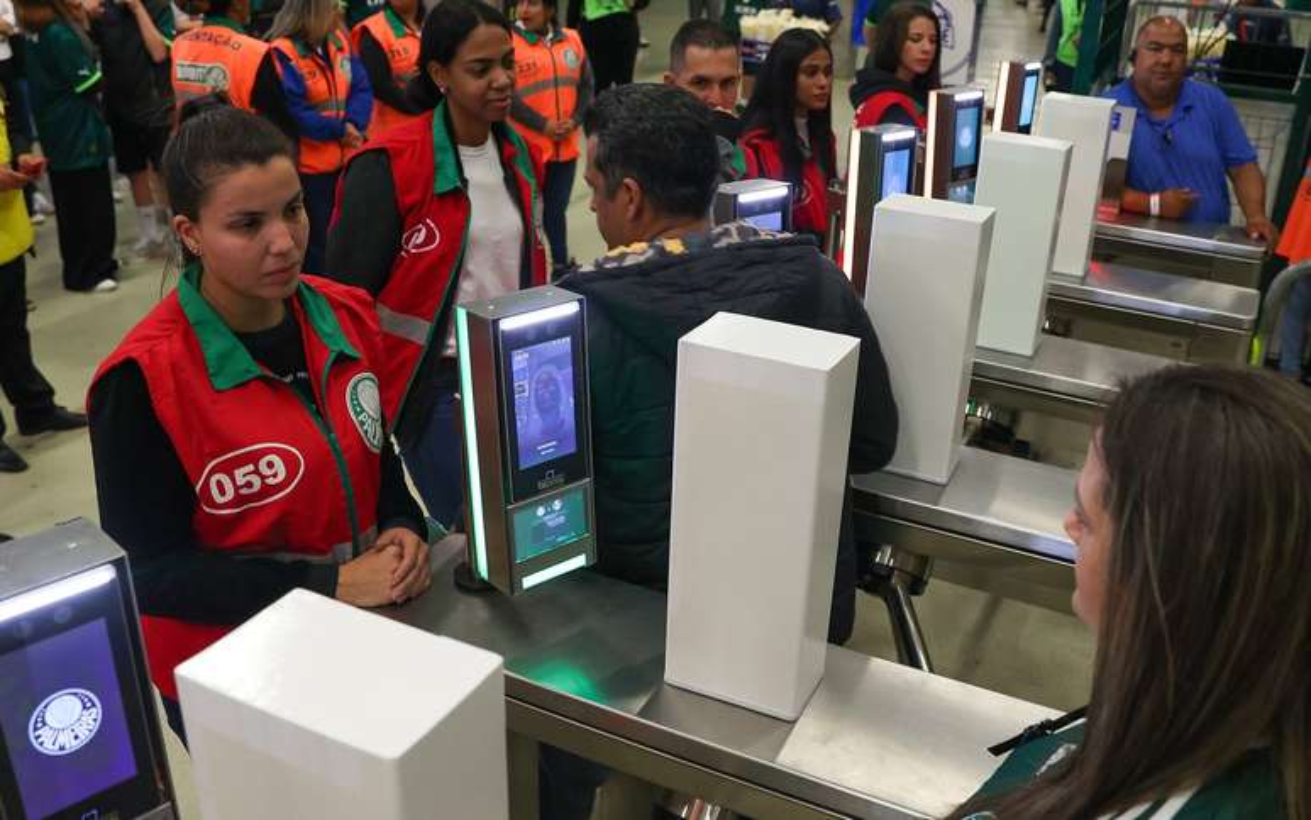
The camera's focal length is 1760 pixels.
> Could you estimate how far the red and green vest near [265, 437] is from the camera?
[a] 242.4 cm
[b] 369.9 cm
a
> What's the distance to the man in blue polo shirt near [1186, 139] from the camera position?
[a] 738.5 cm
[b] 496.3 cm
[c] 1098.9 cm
b
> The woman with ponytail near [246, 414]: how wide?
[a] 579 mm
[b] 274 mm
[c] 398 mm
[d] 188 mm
c
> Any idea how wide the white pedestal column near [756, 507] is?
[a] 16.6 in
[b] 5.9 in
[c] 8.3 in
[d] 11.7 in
c
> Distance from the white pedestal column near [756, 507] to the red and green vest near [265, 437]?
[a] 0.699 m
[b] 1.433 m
a
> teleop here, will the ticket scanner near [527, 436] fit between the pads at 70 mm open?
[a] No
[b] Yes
a
